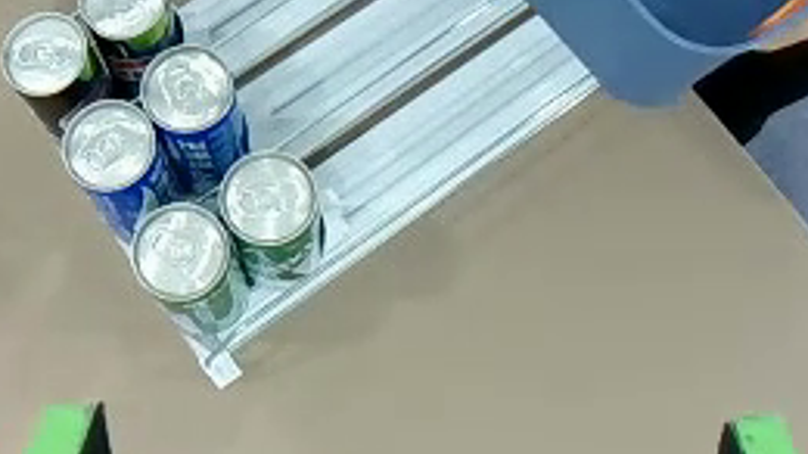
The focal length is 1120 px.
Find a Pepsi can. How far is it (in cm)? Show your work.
Location: (191, 91)
Opposite edges: (162, 136), (235, 95)
Size in the image = sqrt((235 - 162)^2 + (136 - 95)^2) = 84 px
True size ≈ 4.6 cm
Distance = focal length * true size / size in the image = 1120 * 4.6 / 84 = 61.3 cm
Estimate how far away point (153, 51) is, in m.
0.66
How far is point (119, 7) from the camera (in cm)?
63.4
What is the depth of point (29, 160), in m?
0.73
